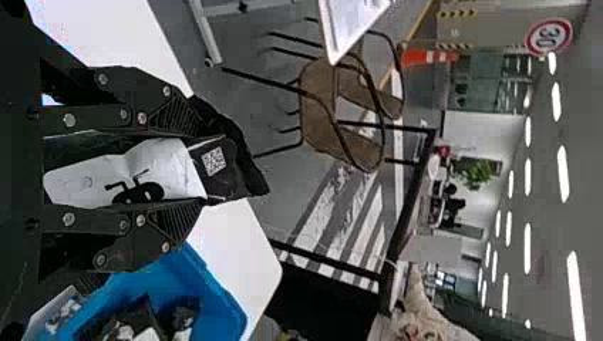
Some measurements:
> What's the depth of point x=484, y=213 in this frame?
approx. 897.7 cm
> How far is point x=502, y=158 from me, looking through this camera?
approx. 883.4 cm
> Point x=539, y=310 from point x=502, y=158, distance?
approx. 484.7 cm
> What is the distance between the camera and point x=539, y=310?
approx. 523.3 cm
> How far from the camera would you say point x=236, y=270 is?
approx. 67.5 cm
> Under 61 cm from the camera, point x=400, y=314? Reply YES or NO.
NO
